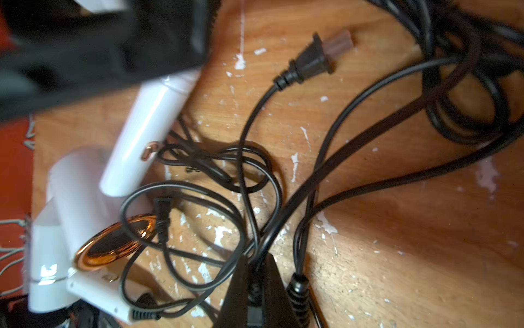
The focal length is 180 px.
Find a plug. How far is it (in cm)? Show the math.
Location: (313, 62)
Edge pixels: (303, 50), (328, 73)
Apparent span = √((328 − 303)² + (73 − 50)²) = 34 px
Physical span ≈ 2.2 cm
Depth = focal length × physical span ÷ apparent span = 180 × 2.2 ÷ 34 = 11.6 cm
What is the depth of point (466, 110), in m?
0.100
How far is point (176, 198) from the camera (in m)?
0.209
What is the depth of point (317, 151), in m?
0.136
